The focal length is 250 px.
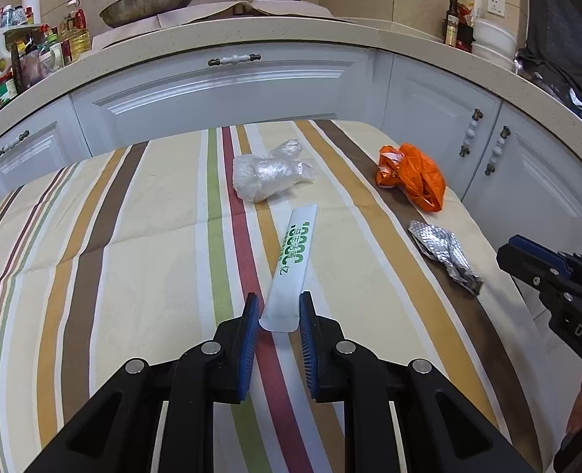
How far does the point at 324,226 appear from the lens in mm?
203

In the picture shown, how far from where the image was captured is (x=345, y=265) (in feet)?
0.578

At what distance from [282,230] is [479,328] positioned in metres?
0.176

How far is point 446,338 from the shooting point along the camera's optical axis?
0.446 feet

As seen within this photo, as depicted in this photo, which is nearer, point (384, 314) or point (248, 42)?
point (384, 314)

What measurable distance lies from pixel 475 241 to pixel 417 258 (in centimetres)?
8.2

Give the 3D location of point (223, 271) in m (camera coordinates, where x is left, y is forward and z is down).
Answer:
(0.047, 0.170, 0.024)

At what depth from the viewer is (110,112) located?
0.412 metres

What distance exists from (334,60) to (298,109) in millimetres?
176

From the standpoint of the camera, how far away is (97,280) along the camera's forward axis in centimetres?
15.5

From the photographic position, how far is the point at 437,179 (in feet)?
0.653

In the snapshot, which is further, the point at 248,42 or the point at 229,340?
the point at 248,42

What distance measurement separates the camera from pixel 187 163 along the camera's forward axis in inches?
10.66

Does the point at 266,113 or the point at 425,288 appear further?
the point at 266,113

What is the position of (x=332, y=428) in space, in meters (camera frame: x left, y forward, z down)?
(-0.023, 0.102, 0.101)

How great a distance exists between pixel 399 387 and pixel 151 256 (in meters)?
0.185

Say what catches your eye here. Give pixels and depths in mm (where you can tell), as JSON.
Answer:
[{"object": "striped tablecloth", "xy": [117, 241], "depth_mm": 184}, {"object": "orange plastic bag", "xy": [413, 176], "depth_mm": 204}, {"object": "crumpled clear plastic bag", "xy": [267, 174]}]

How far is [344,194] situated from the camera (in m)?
0.232
